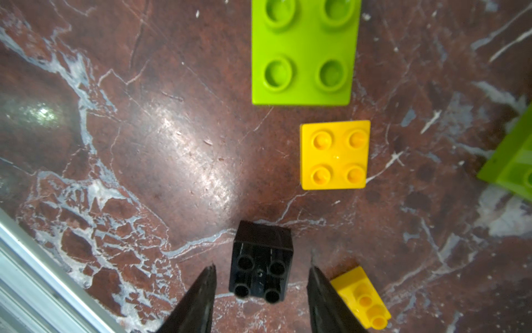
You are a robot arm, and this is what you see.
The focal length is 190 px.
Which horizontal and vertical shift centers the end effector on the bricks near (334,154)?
0.036m right / 0.051m up
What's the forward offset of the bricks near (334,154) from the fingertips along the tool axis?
0.024m
